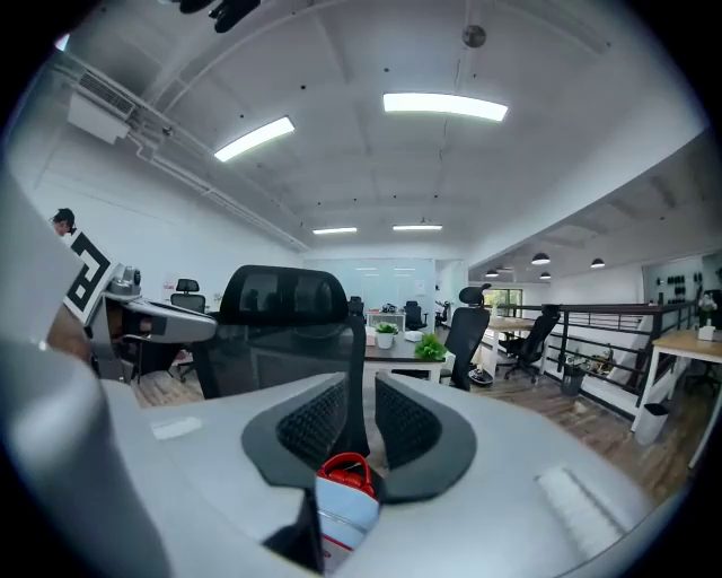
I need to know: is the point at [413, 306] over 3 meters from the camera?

Yes.

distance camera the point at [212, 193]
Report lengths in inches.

The point at [212, 193] sits about 86.1 inches away.

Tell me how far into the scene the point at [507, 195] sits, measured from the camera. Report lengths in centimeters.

252.5 centimeters, roughly.

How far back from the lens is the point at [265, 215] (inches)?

About 144.1 inches.

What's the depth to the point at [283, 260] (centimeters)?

Close to 498.1 centimeters.

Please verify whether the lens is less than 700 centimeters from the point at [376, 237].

Yes.

